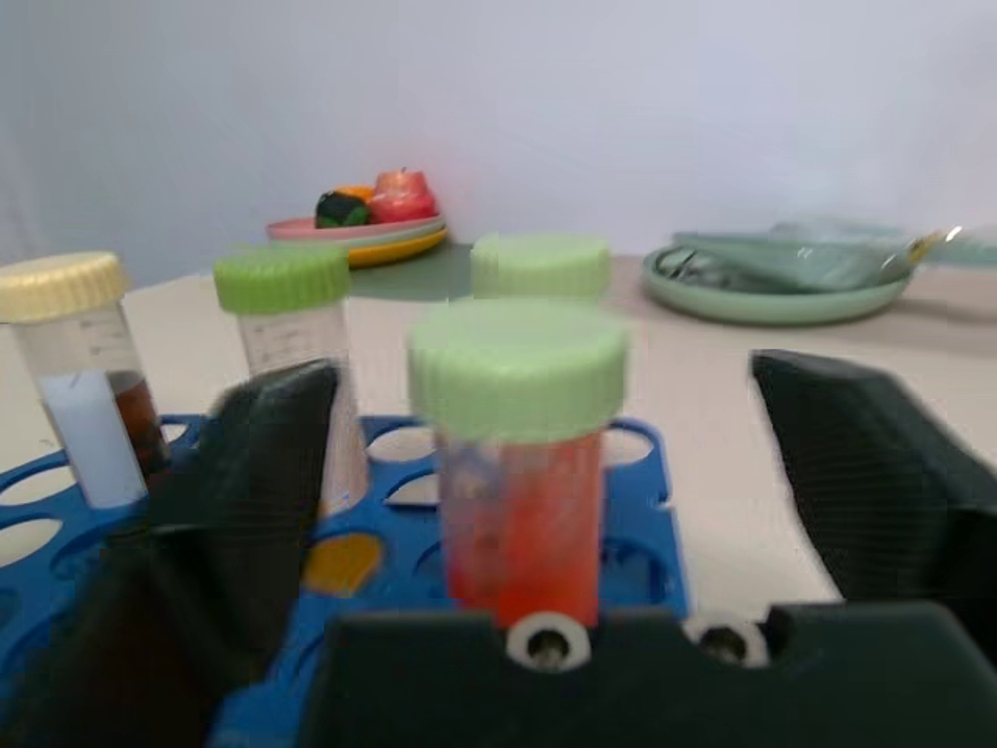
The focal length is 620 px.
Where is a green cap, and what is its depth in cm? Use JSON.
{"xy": [503, 370], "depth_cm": 8.6}
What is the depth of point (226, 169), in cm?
83.4
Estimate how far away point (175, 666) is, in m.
0.06
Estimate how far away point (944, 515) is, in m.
0.06
